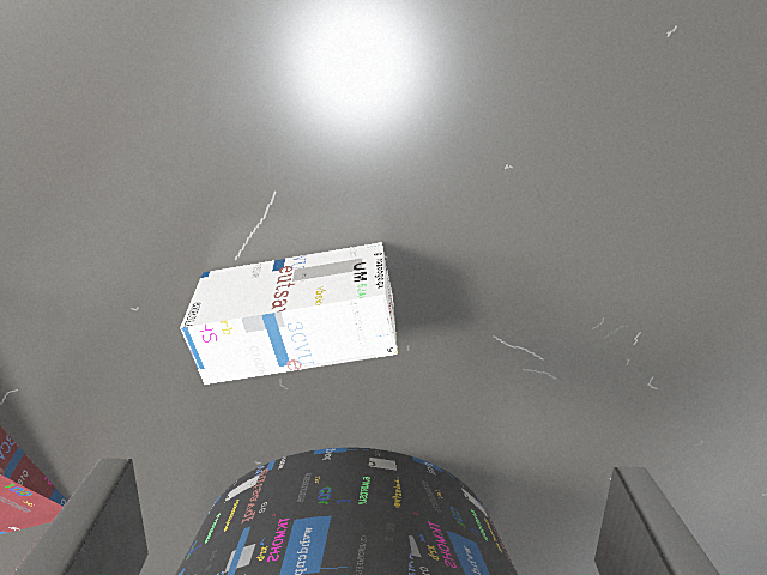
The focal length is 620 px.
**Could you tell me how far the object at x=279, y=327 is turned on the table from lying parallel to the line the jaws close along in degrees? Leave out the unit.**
11

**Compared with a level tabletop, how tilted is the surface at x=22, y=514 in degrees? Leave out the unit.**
18

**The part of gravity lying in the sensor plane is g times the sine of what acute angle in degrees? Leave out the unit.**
33

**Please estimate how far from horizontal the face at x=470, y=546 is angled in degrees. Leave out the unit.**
78

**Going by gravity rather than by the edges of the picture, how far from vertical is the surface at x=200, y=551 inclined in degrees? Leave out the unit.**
13

